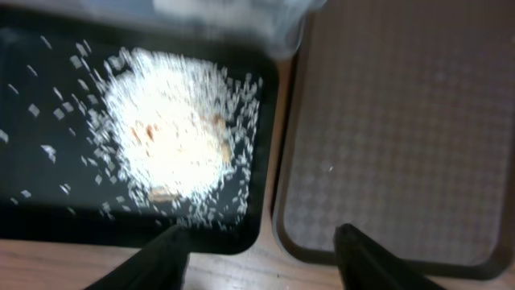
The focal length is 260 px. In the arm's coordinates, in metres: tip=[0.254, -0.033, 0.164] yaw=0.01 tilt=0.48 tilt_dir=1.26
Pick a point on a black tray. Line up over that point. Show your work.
Black tray: pixel (40, 221)
Where the gripper would land: (230, 178)
Gap right in the image ≈ -0.173 m
Gap up in the image ≈ -0.036 m
Image right, in the arm's axes = (cos(yaw), sin(yaw)) = (cos(0.01), sin(0.01)) = (1.000, 0.010)
Image up, in the arm's axes = (-sin(yaw), cos(yaw)) = (-0.010, 1.000)
Move = gap right · image right + gap up · image up = -0.173 · (1.000, 0.010) + (-0.036) · (-0.010, 1.000) = (-0.173, -0.038) m
New position = tip + move = (0.254, -0.033) + (-0.173, -0.038) = (0.081, -0.071) m
Distance to move = √((-0.173)² + (-0.038)²) = 0.177 m
Lined up to begin with (within 0.02 m)? 0.177 ≥ 0.02, so no
